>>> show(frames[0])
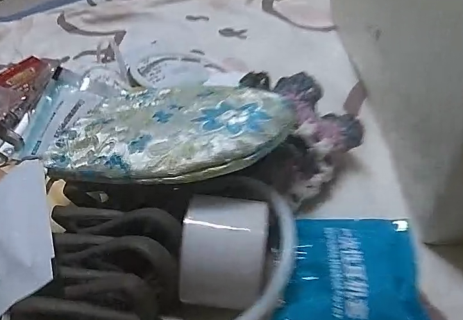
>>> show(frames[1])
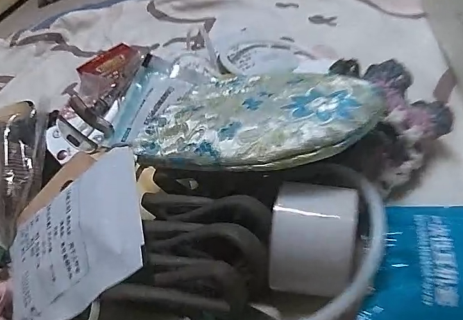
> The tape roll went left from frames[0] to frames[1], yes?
No.
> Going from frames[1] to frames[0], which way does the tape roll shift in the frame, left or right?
Left.
